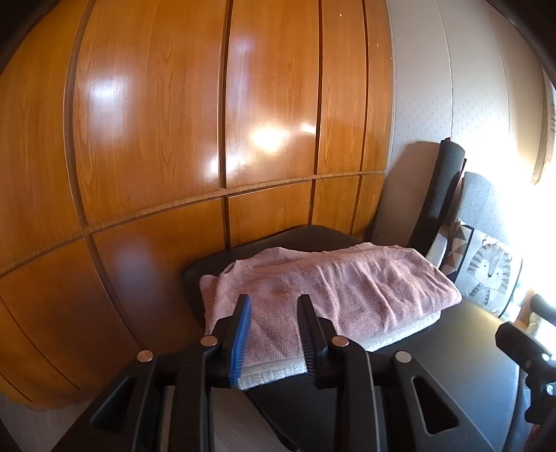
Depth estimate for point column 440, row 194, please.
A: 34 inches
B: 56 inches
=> A: 34 inches
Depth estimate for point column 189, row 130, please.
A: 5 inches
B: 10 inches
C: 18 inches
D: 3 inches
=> C: 18 inches
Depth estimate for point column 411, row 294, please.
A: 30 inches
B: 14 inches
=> B: 14 inches
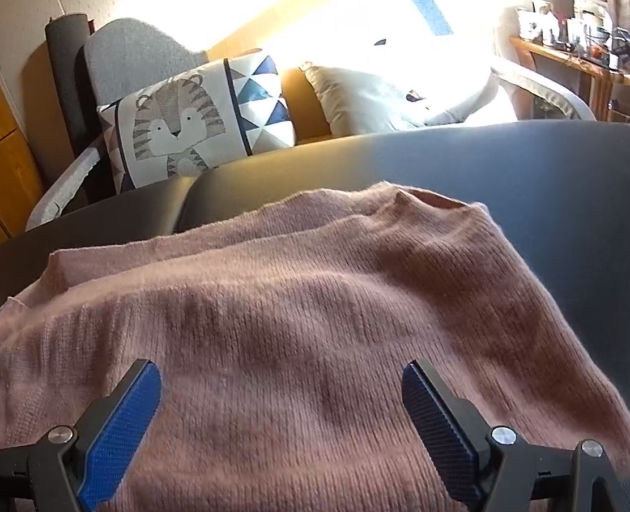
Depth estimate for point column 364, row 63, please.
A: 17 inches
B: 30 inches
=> B: 30 inches
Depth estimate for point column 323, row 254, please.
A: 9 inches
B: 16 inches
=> A: 9 inches
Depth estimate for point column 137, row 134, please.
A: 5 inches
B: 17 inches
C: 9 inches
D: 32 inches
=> D: 32 inches
